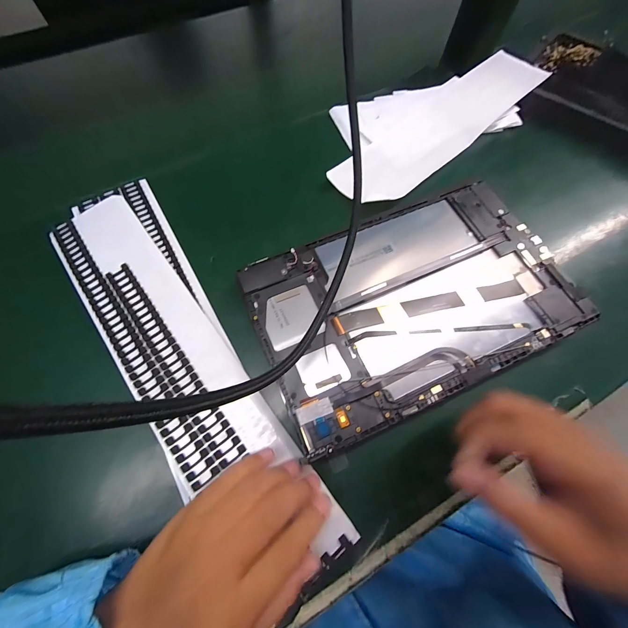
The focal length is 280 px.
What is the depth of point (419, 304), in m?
0.209
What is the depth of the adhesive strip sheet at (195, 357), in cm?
21.9
